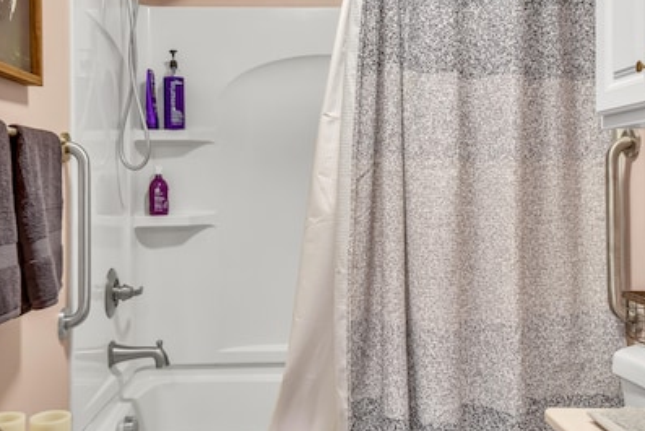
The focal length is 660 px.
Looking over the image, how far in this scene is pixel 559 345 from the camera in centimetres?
191

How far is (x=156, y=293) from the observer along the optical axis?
2.90 meters

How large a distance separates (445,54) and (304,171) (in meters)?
1.32

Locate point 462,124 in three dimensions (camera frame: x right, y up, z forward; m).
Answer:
(0.38, 0.25, 1.82)

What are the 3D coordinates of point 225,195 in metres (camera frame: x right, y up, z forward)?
(-0.44, 0.09, 2.95)

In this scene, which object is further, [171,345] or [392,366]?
[171,345]

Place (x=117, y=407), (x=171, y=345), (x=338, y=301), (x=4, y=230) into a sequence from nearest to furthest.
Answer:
(x=4, y=230)
(x=338, y=301)
(x=117, y=407)
(x=171, y=345)

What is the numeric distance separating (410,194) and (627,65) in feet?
1.97

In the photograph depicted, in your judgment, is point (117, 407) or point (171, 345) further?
point (171, 345)

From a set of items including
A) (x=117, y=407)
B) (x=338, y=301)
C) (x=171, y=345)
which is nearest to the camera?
(x=338, y=301)

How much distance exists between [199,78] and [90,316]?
3.92 feet

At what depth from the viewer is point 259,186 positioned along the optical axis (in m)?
2.97

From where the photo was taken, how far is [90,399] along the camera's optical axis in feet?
7.06

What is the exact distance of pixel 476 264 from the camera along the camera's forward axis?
6.04 ft

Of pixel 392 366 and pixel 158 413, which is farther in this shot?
pixel 158 413

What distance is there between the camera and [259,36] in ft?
9.35

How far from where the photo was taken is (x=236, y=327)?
2.96 meters

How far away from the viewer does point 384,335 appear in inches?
69.3

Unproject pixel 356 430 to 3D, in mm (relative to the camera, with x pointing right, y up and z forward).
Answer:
(88, -564, 1788)

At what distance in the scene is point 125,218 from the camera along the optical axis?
8.63 feet

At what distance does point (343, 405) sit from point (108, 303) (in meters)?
1.07

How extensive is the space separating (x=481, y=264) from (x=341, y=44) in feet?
2.33

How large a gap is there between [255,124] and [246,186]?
0.28 meters
